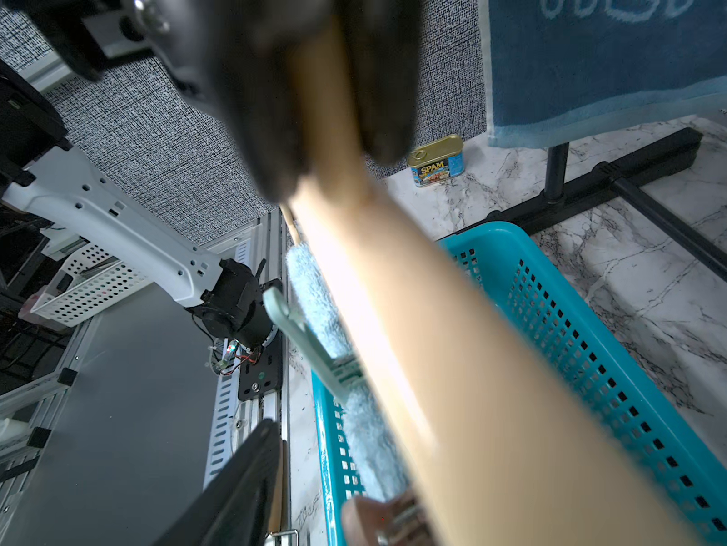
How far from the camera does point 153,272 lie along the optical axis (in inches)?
14.48

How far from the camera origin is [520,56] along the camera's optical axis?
219mm

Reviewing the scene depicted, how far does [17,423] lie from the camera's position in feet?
1.98

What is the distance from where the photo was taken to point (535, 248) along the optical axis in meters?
0.31

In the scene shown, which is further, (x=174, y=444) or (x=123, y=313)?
(x=123, y=313)

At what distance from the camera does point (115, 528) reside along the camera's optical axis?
42.4 centimetres

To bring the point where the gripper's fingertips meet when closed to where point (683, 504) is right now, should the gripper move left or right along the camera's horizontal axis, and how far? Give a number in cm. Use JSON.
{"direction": "right", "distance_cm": 21.8}

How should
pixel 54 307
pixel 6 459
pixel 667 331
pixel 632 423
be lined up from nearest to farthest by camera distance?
1. pixel 632 423
2. pixel 667 331
3. pixel 6 459
4. pixel 54 307

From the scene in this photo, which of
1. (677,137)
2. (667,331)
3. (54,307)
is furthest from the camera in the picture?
(54,307)

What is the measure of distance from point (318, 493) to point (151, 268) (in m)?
0.32

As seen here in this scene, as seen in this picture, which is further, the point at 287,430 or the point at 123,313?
the point at 123,313

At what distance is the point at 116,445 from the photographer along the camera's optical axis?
1.663 feet

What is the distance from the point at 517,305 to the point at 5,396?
1005mm

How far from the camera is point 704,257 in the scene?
1.087 ft

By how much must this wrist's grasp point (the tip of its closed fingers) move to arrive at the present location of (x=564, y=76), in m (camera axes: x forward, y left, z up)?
(0.130, -0.151, 0.186)

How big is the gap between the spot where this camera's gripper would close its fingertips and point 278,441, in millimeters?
28

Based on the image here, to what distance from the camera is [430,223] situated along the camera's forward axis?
0.53m

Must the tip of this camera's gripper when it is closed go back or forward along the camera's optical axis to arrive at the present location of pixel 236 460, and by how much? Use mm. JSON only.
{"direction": "back", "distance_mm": 21}

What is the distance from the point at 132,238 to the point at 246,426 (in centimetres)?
27.5

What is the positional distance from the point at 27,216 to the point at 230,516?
18.16 inches

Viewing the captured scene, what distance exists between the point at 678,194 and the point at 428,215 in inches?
13.18

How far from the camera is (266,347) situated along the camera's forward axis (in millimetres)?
495

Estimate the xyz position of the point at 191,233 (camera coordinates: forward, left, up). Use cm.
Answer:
(72.7, 41.2, 8.9)

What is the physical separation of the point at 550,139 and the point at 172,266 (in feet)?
1.38

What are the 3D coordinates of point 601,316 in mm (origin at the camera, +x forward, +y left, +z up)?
(357, -278, -47)

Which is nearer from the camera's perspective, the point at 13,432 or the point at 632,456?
the point at 632,456

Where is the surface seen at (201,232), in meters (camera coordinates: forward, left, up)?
(0.730, 0.391, 0.091)
